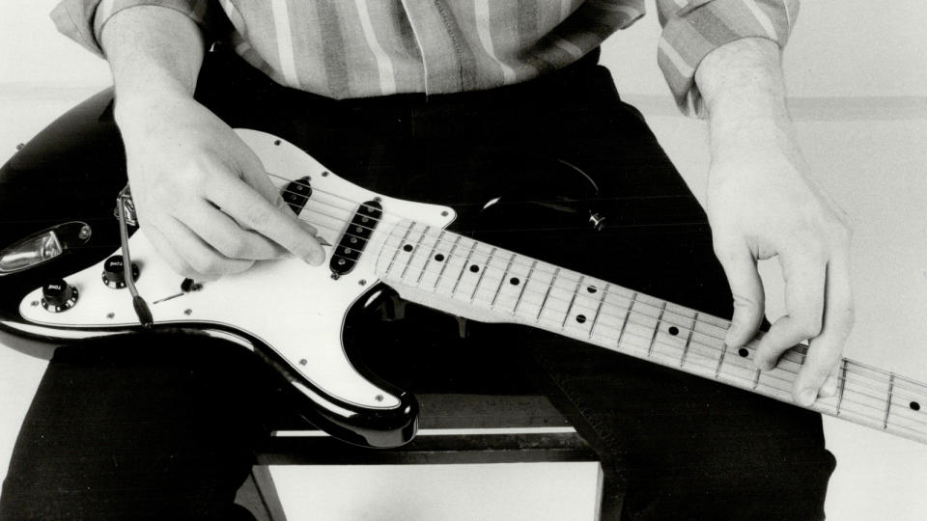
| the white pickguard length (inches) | 11.2 |
